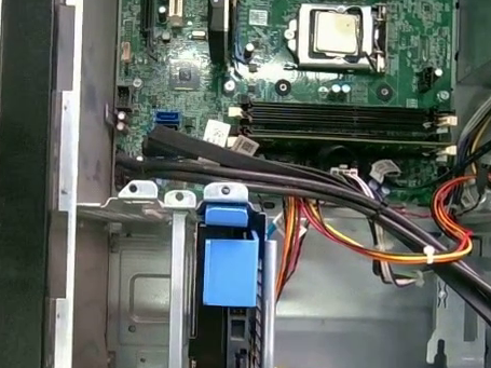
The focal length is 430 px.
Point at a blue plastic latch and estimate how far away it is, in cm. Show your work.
Position in the image: (232, 260)
Opposite edges: (230, 240), (230, 307)
Apparent span = 307 - 240 = 67 px
Actual span ~ 2.6 cm
Distance from the camera = focal length * actual span / apparent span = 430 * 2.6 / 67 = 16.7 cm
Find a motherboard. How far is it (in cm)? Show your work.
Position in the image: (305, 66)
Opposite edges: (118, 77), (451, 77)
Apparent span = 451 - 118 = 333 px
Actual span ~ 24.4 cm
Distance from the camera = focal length * actual span / apparent span = 430 * 24.4 / 333 = 31.5 cm
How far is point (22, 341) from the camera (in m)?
0.148
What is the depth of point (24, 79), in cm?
14.9
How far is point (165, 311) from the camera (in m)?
0.320
